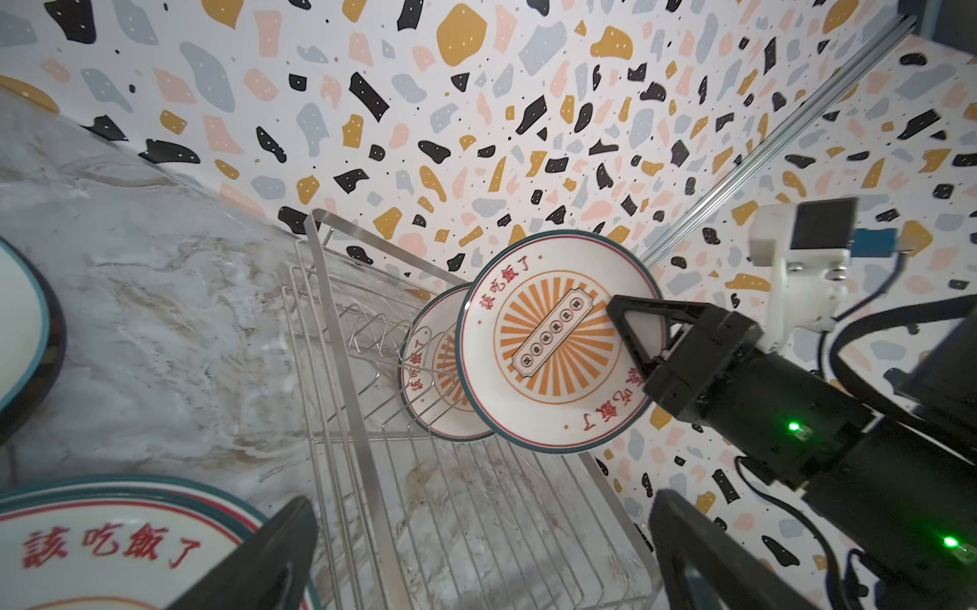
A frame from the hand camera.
gripper tip distance to the held plate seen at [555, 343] (cm) = 22.3
